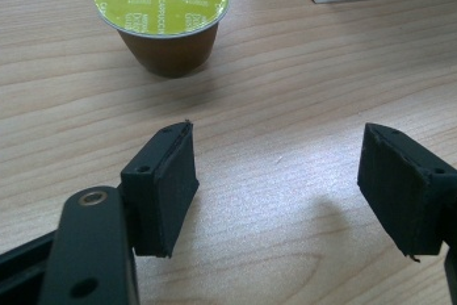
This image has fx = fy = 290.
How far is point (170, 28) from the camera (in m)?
0.11
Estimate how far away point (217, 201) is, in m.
0.11
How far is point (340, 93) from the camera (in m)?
0.15
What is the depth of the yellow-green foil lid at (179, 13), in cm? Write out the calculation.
Actual size ≈ 4.6 cm
Edges: (101, 13), (223, 13)
Size in the image = 223 − 101 = 122 px
Depth = focal length × actual size ÷ size in the image = 290 × 4.6 ÷ 122 = 10.9 cm
